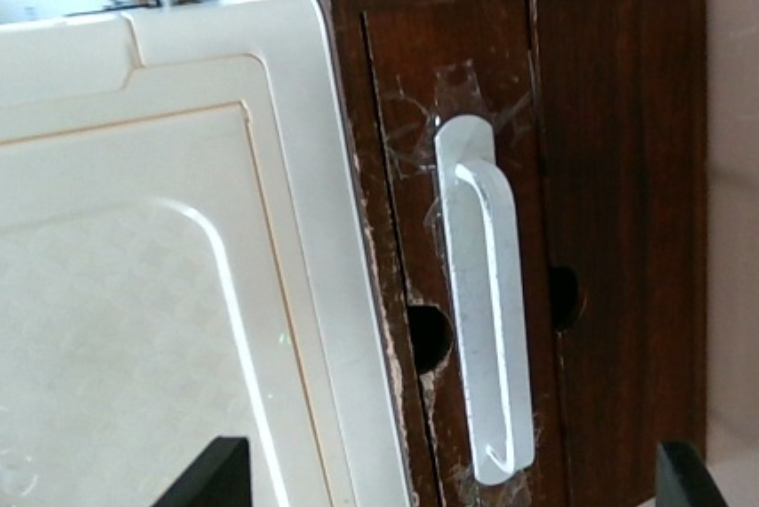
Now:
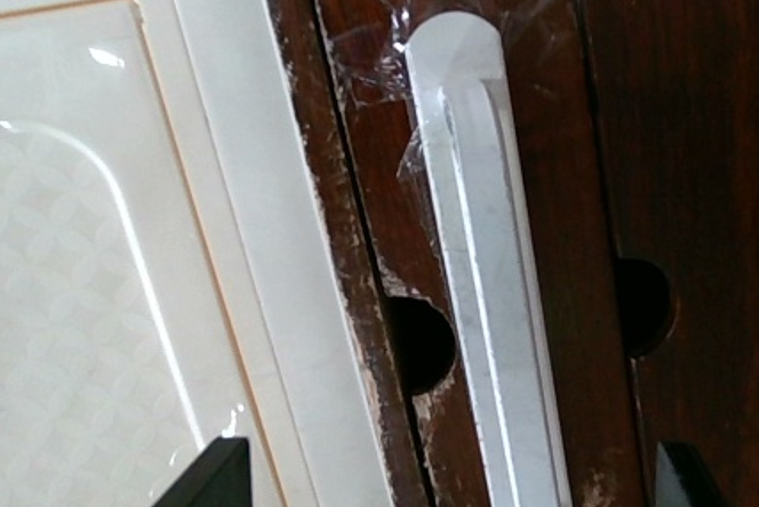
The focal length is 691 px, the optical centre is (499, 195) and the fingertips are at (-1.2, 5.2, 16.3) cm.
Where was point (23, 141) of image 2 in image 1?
[146, 212]
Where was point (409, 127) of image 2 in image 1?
[433, 190]
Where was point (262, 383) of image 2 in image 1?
[314, 379]
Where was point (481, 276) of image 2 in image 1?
[499, 286]
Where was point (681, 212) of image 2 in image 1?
[589, 235]
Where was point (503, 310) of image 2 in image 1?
[510, 307]
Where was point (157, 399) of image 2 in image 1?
[232, 403]
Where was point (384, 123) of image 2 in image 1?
[417, 188]
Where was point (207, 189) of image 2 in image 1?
[286, 241]
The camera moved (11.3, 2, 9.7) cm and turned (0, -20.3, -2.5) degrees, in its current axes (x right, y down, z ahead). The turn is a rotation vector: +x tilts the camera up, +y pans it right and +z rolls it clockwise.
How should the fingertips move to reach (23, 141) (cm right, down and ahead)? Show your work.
In image 1: (146, 212)
Lens distortion: small
Without the rotation = (146, 212) rotated by (0, 20.3, 2.5) degrees = (417, 201)
Disparity in x = 417 - 23 = 394 px
Pixels from centre = 417 - 499 = -82 px
Depth = (focal length × move right - pixels from centre × move ahead) / disparity = (691 × 11.3 - (-82) × 9.7) / 394 = (7808.3 - (-795.4)) / 394 = 8603.7 / 394 = 21.8 cm
Right of the camera ≈ -15.2 cm
Down from the camera ≈ -1.7 cm
From the fingertips = (right, down, depth) - fingertips = (-15.2, -1.7, 21.8) - (-1.2, 5.2, 16.3) = (-14.0, -6.9, 5.5) cm
Between the fingers? no
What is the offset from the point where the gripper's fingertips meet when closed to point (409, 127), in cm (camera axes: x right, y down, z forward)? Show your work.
In image 1: (433, 190)
Lens distortion: small
Without the rotation = (433, 190) rotated by (0, 20.3, 2.5) degrees = (682, 192)
Disparity in x = 682 - 409 = 273 px
Pixels from centre = 682 - 499 = 183 px
Depth = (focal length × move right - pixels from centre × move ahead) / disparity = (691 × 11.3 - 183 × 9.7) / 273 = (7808.3 - 1775.1) / 273 = 6033.2 / 273 = 22.1 cm
Right of the camera = (x - centre x) × depth / focal length = (409 - 499) × 22.1 / 691 = -2.9 cm
Down from the camera = (y - centre y) × depth / focal length = (127 - 195) × 22.1 / 691 = -2.2 cm
From the fingertips = (right, down, depth) - fingertips = (-2.9, -2.2, 22.1) - (-1.2, 5.2, 16.3) = (-1.7, -7.4, 5.8) cm
Between the fingers? no
